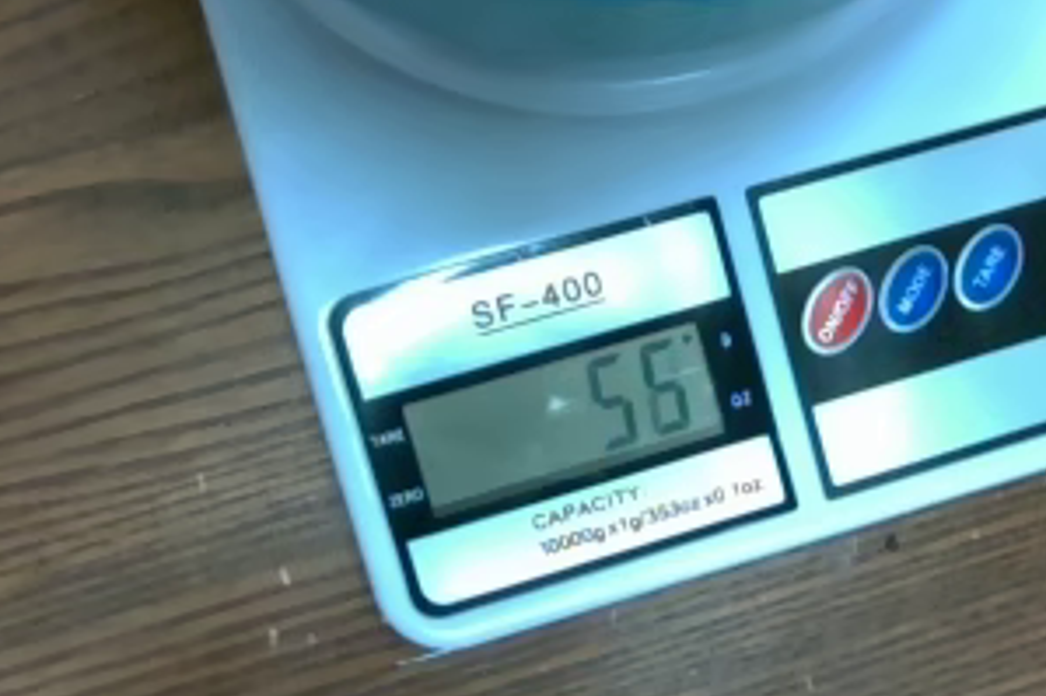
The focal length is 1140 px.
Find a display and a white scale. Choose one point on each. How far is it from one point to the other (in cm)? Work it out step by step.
Display: pixel (603, 407), depth ≈ 19.5 cm
White scale: pixel (711, 327), depth ≈ 19.6 cm
Offset in the image plane ≈ 2.3 cm
Depth offset = 19.6 - 19.5 = 0.1 cm
Straight-line distance = √(offset in the image plane² + depth offset²) = √(2.3² + 0.1²) = 2.3 cm
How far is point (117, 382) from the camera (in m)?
0.204
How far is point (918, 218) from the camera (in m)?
0.199
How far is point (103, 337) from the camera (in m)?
0.204
